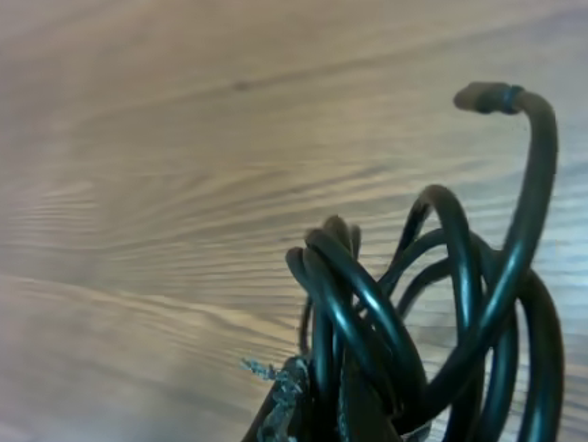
What distance separates the wooden table seen at (107, 182) from the camera? Roughly 52 cm
Point (164, 346) — depth? Roughly 41 cm
What's the distance to point (211, 154) from the camera position? Roughly 43 cm
